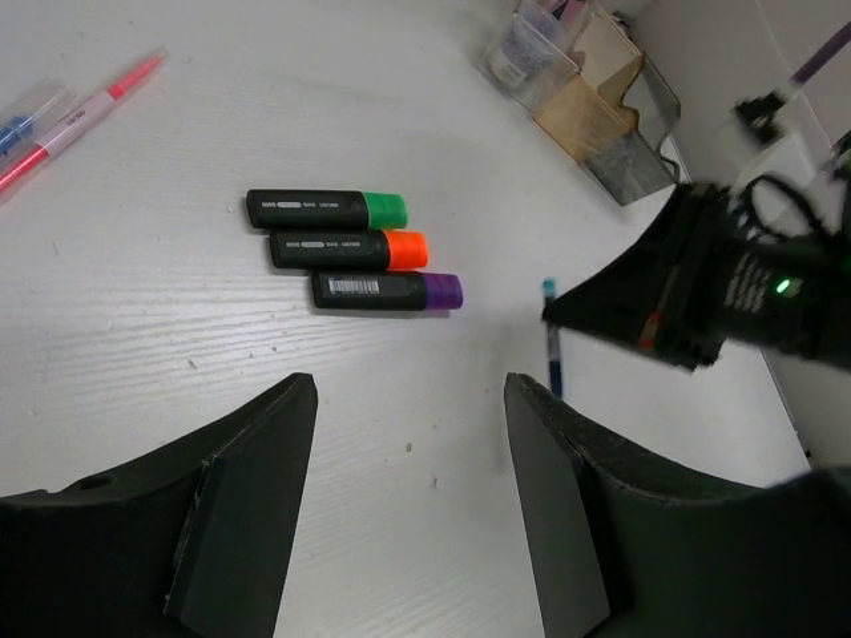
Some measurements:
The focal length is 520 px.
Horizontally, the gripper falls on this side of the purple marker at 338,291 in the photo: right
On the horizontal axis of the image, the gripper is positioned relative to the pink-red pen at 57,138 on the right.
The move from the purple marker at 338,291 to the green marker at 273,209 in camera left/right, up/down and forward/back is 4 cm left, 5 cm up and 1 cm back.
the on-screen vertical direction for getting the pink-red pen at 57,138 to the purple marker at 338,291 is down
